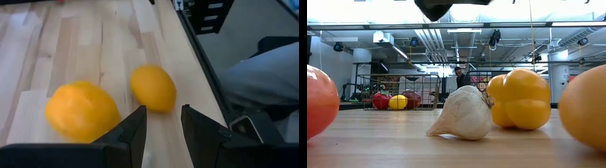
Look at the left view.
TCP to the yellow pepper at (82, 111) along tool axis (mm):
46
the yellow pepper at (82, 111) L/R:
left
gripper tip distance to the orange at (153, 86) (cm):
10
